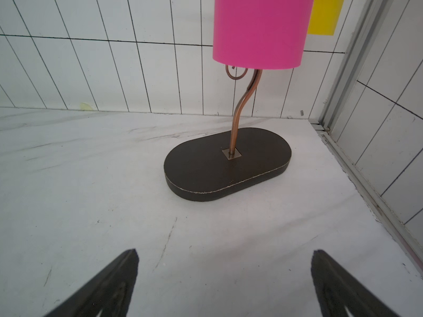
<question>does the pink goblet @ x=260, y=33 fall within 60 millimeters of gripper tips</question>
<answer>No.</answer>
